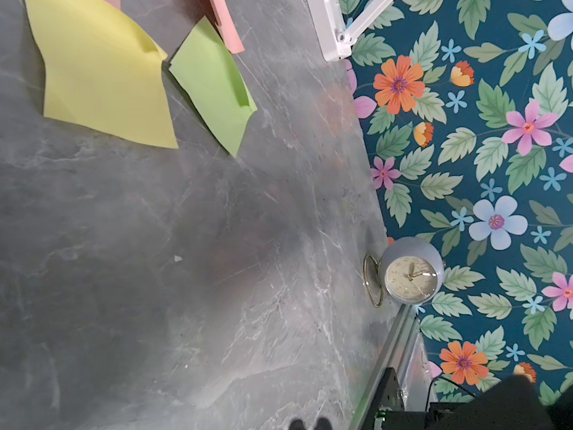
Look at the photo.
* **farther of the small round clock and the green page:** the small round clock
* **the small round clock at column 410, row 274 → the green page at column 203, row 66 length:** 0.35m
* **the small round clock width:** 0.09m
